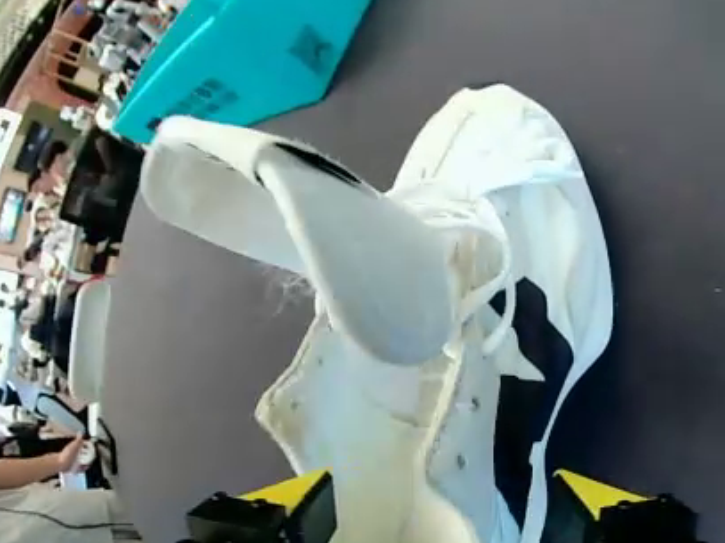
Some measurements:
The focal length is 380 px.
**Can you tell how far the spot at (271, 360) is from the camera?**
Close to 11.5 in.

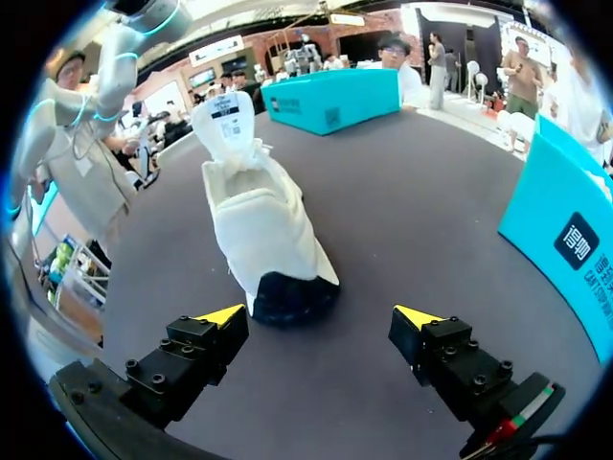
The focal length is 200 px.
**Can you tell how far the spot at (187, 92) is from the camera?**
Close to 158.0 in.

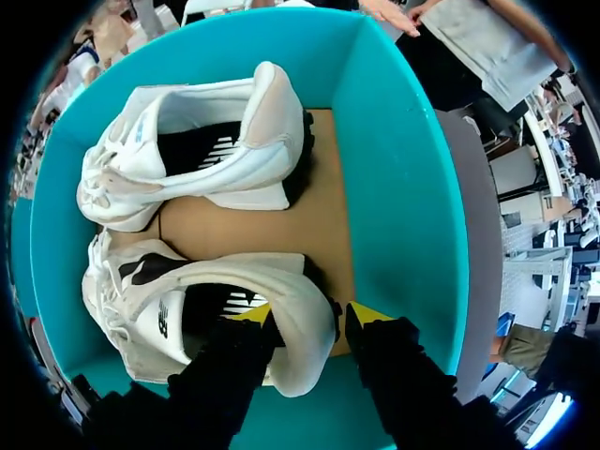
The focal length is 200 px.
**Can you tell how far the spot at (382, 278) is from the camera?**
Close to 5.3 in.

